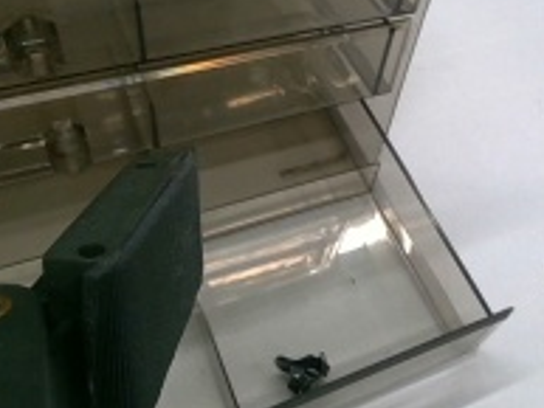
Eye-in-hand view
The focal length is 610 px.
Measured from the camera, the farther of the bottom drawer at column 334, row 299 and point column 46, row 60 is the bottom drawer at column 334, row 299.
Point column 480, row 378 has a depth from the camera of 19 centimeters.
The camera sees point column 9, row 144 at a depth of 16 centimeters.
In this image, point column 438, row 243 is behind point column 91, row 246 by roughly 11 centimeters.
